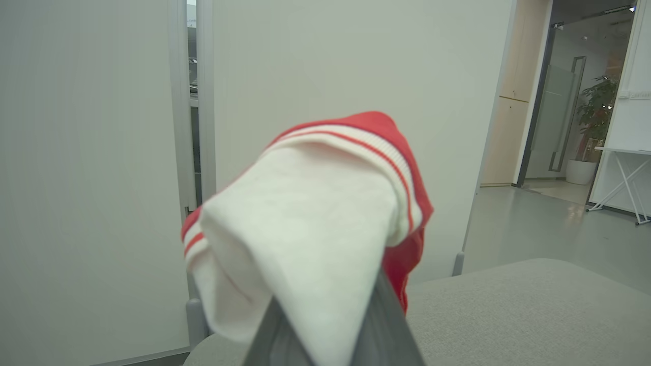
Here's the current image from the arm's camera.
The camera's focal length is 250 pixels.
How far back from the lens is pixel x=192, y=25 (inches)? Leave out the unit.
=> 21
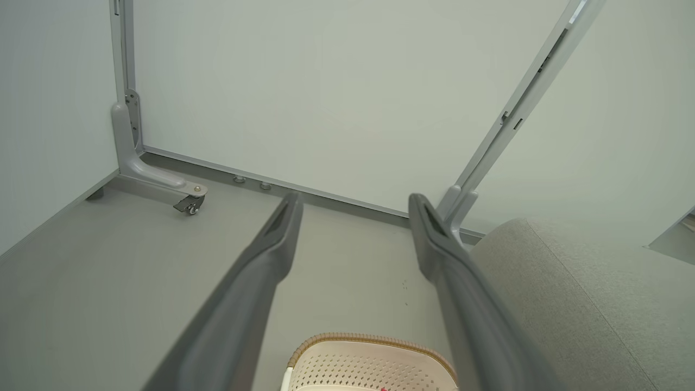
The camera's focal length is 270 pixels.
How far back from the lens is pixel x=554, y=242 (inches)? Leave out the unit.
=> 22
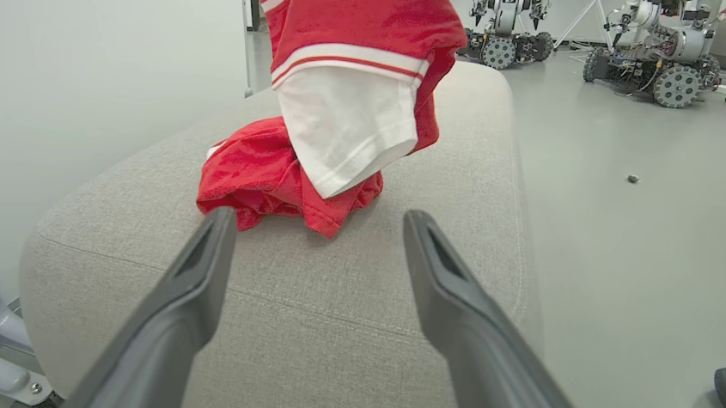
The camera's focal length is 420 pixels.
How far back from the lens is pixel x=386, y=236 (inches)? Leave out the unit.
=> 15
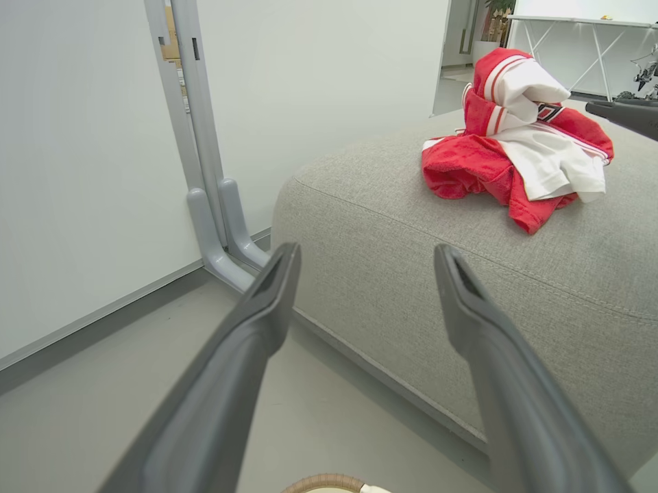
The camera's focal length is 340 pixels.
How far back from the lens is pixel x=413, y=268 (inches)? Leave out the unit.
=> 15
